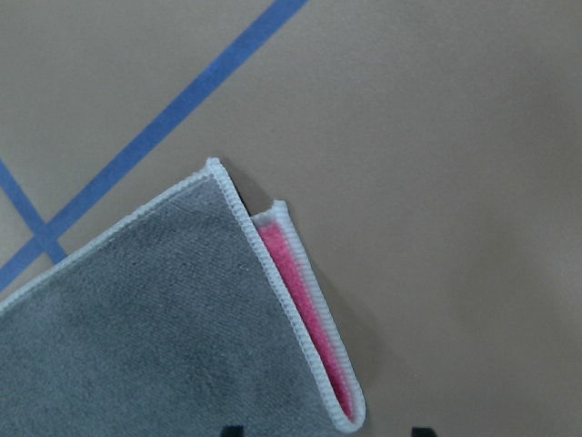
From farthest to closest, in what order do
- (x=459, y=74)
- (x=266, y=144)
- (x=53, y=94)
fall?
(x=53, y=94)
(x=266, y=144)
(x=459, y=74)

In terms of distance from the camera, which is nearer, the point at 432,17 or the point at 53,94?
the point at 432,17

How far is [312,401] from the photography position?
0.185 m

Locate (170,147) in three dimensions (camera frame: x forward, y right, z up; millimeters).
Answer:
(199, -57, 33)

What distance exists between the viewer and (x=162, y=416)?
0.206 meters

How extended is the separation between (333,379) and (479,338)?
0.212 feet

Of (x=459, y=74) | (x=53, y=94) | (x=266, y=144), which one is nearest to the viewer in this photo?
(x=459, y=74)

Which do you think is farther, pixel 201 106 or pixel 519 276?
pixel 201 106

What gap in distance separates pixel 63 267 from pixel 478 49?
215 mm

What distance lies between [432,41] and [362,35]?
28 mm

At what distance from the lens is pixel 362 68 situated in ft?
0.569

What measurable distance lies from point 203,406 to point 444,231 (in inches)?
5.40

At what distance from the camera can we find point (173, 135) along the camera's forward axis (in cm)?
19.8

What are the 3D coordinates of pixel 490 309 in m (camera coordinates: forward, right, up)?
(0.170, 0.081, -0.037)

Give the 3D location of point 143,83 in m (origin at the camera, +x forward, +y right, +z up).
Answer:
(0.199, -0.070, 0.063)

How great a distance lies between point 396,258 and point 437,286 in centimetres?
2.0

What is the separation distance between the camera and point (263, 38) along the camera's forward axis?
18.3 cm

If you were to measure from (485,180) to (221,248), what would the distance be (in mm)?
115

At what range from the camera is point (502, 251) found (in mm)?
167

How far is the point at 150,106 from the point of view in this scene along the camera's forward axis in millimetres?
199

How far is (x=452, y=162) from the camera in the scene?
168 mm

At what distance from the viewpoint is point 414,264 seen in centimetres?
17.6

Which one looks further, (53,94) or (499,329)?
(53,94)
